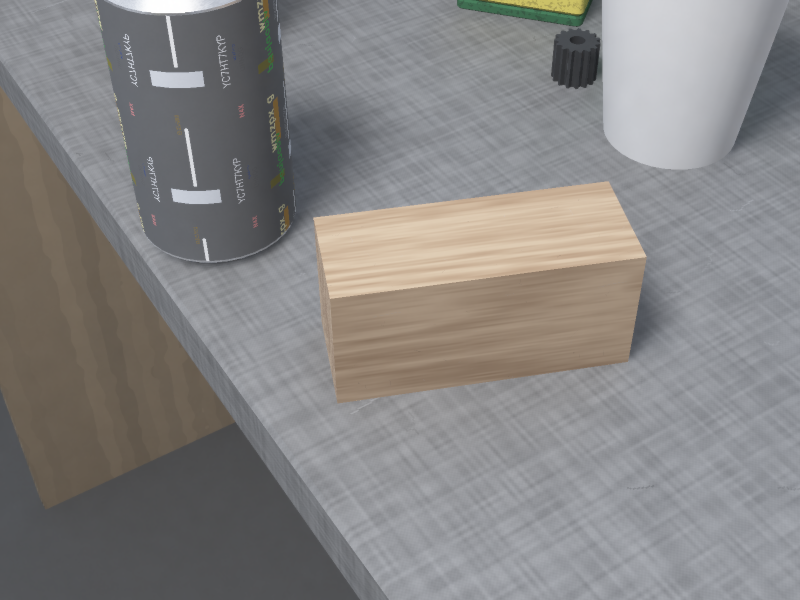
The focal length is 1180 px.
farther from viewpoint the spot at x=90, y=238 vs the gear seen at x=575, y=58:
The spot at x=90, y=238.
the spot at x=427, y=591 depth (from camera):
0.374 m.
sensor-to-spot at x=683, y=151 distance:
0.522 m.
the gear seen at x=575, y=58 → the spot at x=312, y=300 length:
0.193 m.
camera-to-block seen at x=477, y=290 distance:
0.405 m.
